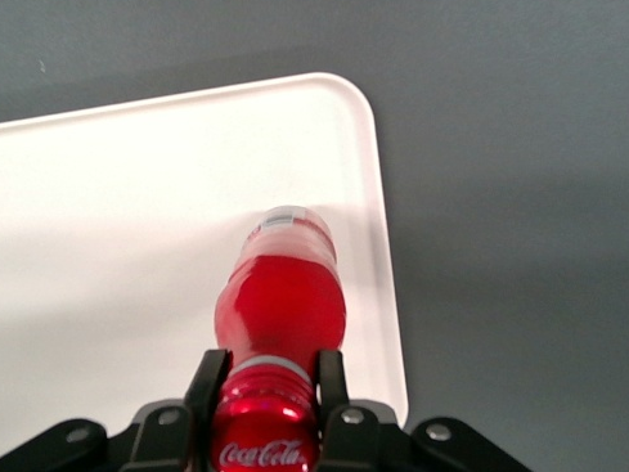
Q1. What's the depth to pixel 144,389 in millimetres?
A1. Pixel 144,389 sits about 363 millimetres away.

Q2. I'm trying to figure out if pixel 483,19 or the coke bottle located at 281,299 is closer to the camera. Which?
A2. The coke bottle located at 281,299 is closer to the camera.

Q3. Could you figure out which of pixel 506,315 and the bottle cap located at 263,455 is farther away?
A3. Pixel 506,315.

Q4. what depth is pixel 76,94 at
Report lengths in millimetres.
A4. About 311 millimetres from the camera.

